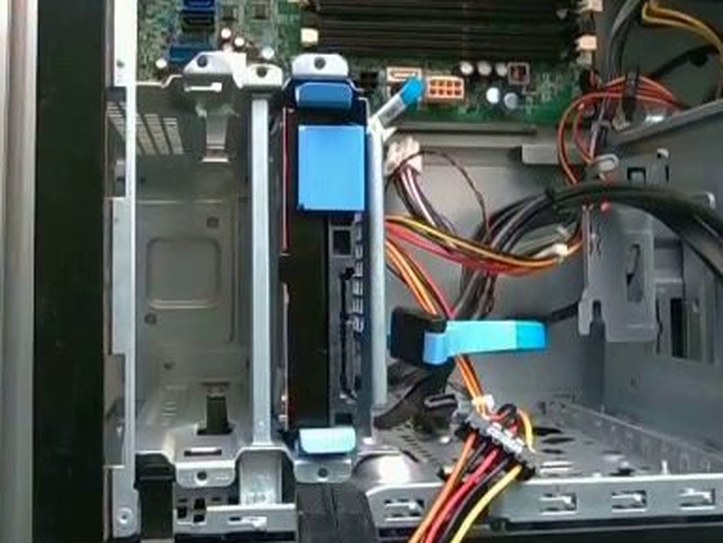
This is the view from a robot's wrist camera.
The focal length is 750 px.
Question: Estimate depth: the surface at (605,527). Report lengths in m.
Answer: Roughly 0.228 m.

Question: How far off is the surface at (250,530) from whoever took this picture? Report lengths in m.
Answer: Roughly 0.212 m.

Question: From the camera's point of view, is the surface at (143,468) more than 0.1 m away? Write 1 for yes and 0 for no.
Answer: 1

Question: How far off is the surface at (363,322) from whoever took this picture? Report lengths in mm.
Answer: Roughly 239 mm.

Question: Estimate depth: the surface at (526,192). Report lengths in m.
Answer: Roughly 0.403 m.

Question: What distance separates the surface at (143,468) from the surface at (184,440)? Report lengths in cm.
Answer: Roughly 3.7 cm.

